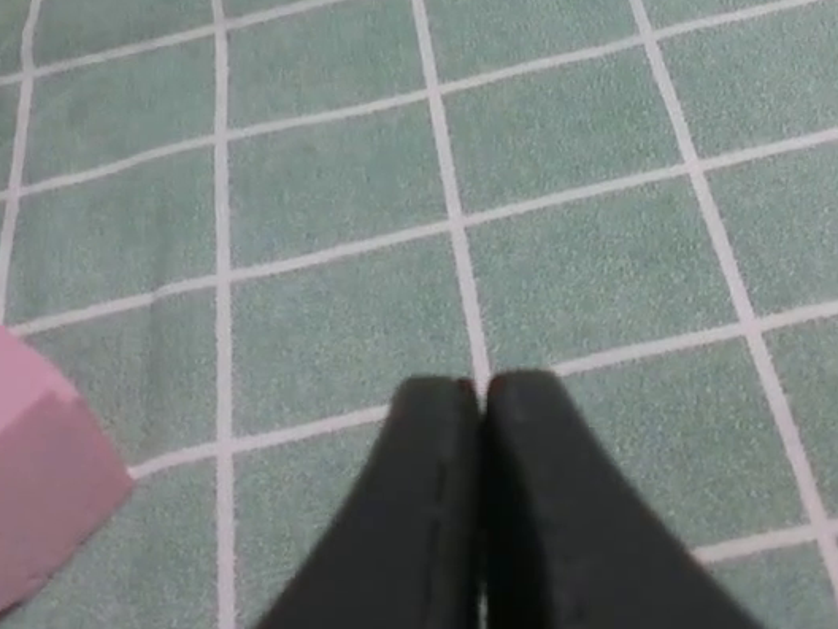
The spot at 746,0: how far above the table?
Approx. 0.0 cm.
